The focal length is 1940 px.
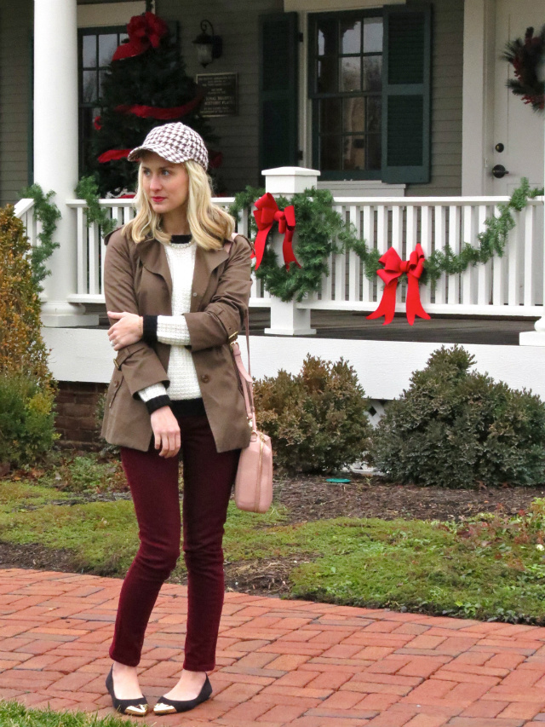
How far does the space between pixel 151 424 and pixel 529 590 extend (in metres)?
2.86

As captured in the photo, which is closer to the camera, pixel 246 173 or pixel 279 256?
pixel 279 256

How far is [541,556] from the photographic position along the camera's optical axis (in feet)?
29.6

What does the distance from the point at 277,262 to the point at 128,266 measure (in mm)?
7988

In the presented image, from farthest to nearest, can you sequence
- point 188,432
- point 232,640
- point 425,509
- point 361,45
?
point 361,45 > point 425,509 > point 232,640 > point 188,432

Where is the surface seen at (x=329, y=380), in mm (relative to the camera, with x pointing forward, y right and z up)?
(12998, 379, -114)

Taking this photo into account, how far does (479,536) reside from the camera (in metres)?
9.54

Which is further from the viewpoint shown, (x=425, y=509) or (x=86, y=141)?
(x=86, y=141)

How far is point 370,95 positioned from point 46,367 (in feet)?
21.6

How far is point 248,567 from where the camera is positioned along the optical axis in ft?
30.3

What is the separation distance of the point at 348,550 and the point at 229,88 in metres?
11.6

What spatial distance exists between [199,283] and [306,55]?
45.3 feet

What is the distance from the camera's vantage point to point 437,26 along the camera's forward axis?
61.3 ft

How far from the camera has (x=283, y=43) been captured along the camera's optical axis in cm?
1973

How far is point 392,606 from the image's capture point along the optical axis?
8321mm

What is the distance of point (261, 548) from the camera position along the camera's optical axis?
31.9 ft

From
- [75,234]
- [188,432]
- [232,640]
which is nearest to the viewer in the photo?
[188,432]

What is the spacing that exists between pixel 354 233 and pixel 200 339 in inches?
314

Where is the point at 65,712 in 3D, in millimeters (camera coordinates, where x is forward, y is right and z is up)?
(6254, -668, -1122)

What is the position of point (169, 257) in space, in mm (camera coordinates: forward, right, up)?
(6338, -338, 345)

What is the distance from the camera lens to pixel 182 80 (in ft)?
63.3

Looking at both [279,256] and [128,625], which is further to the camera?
[279,256]

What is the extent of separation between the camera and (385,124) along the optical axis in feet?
62.5
